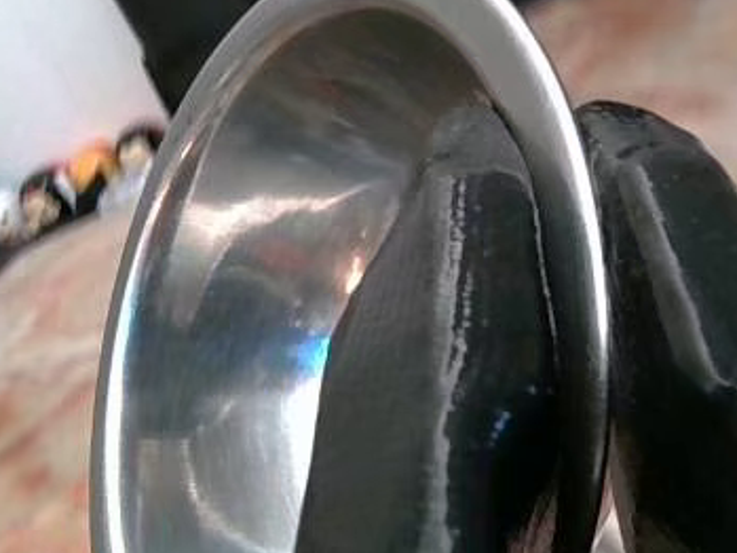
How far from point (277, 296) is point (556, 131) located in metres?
0.100

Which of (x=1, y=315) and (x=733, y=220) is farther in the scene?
(x=1, y=315)

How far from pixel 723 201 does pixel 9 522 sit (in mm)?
488

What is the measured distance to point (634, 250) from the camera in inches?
2.60

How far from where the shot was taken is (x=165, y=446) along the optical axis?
16.6 centimetres

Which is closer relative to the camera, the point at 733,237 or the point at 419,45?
the point at 733,237

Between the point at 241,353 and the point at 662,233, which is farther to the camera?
the point at 241,353

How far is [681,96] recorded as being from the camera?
548 mm

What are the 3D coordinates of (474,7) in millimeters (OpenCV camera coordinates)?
(12, -31, 95)

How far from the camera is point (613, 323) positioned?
0.069 m

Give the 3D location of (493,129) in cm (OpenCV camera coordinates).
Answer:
(1.3, -1.5, 8.6)

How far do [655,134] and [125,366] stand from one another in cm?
11.8

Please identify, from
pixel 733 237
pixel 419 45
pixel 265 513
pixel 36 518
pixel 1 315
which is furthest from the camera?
pixel 1 315

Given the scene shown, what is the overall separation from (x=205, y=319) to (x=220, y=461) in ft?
0.088

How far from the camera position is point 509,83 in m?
0.086

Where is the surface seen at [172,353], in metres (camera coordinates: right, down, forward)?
(-0.037, 0.014, 0.169)

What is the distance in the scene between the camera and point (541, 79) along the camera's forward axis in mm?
83

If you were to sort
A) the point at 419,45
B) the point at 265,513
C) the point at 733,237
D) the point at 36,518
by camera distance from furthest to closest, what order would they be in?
the point at 36,518, the point at 265,513, the point at 419,45, the point at 733,237

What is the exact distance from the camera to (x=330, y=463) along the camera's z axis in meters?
0.069

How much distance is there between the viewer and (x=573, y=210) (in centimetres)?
7.3

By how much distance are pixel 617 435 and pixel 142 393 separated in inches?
4.58

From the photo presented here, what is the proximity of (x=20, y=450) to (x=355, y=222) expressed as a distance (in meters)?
0.478

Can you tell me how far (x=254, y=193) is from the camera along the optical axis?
0.544ft
